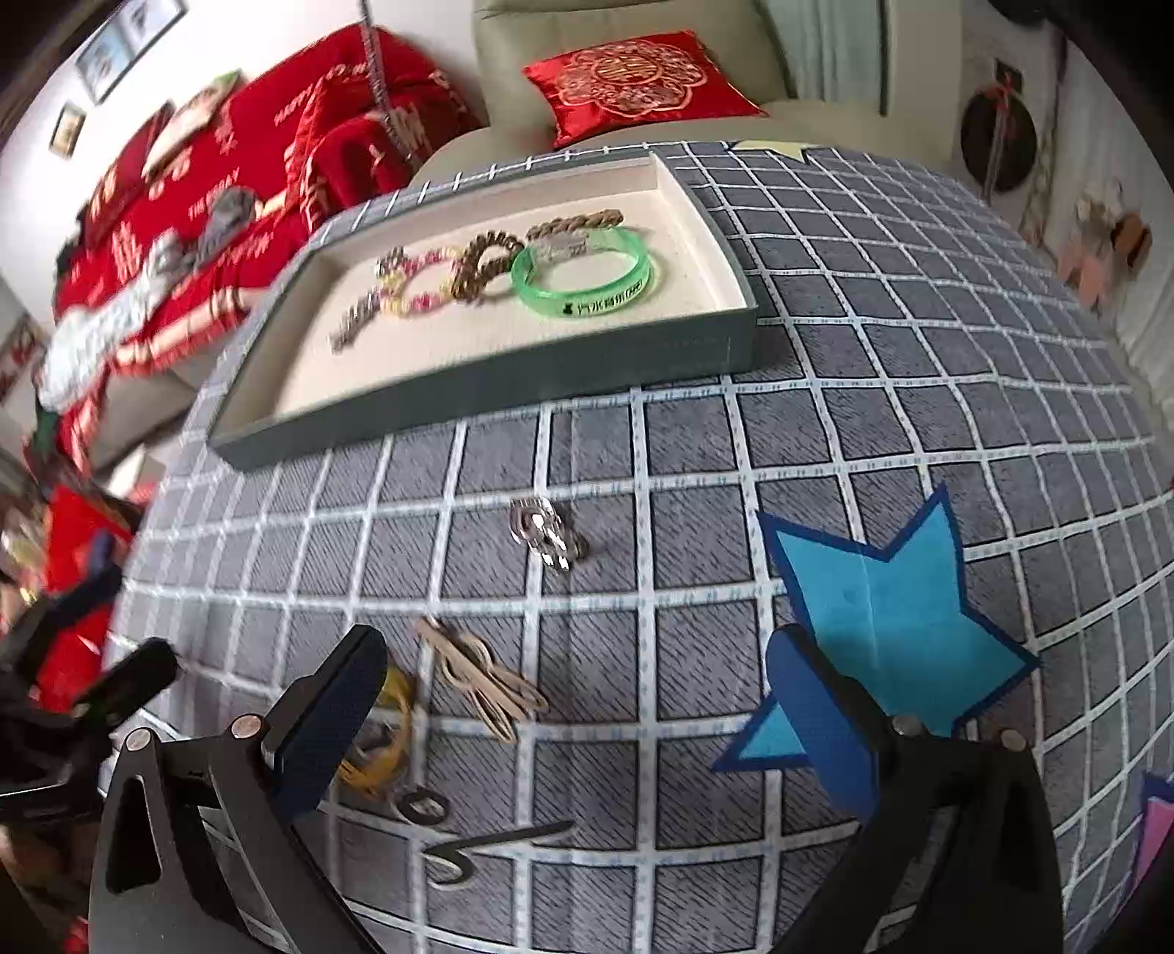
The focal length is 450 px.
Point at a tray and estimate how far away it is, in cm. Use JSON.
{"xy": [507, 375], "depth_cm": 17.7}
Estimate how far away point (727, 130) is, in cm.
53.3
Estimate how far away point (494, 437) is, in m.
0.191
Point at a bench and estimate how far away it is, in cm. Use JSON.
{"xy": [881, 412], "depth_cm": 15.9}
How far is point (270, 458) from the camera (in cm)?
21.1
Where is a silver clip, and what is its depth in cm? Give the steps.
Pixel: (547, 534)
Endpoints: (531, 552), (567, 507)
Span in the image = √((567 - 531)² + (552 - 507)²) = 58 px
Actual span ≈ 2.1 cm
Distance = focal length × actual span / span in the image = 450 × 2.1 / 58 = 16.3 cm
